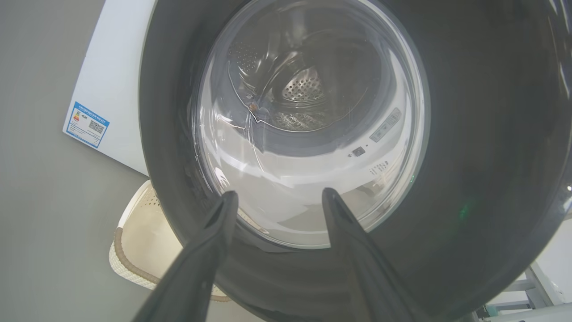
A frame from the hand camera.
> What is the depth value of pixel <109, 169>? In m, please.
0.535 metres
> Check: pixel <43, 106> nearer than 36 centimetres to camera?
no
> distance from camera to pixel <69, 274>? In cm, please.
38.8 centimetres
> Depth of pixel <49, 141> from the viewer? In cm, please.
46.9 centimetres
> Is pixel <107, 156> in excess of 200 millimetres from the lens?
yes
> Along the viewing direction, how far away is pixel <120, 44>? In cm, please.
35.0 centimetres
